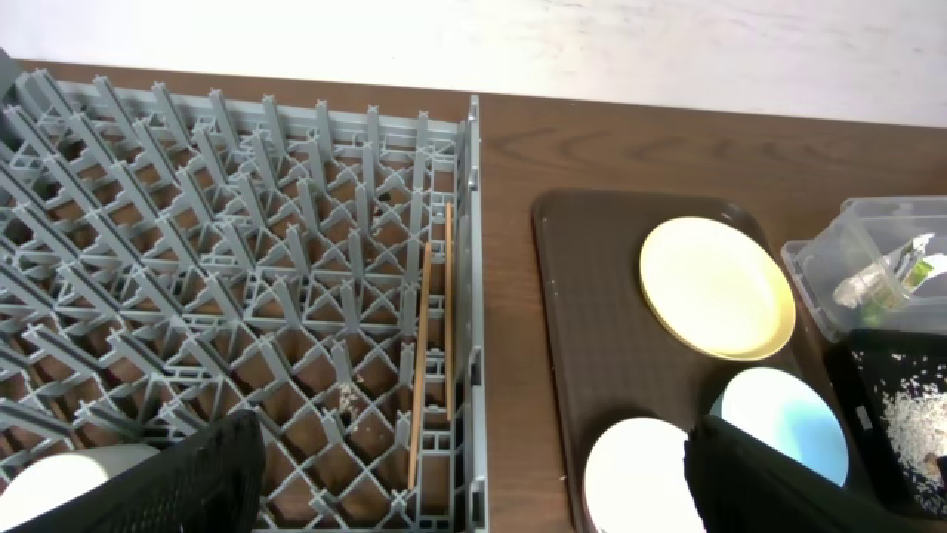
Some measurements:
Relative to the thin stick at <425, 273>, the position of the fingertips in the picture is lower.
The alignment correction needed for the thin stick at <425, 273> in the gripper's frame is 0.053m to the left and 0.151m down.
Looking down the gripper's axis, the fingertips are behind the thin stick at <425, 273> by 0.370m.
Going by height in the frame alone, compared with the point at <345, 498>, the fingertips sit higher.
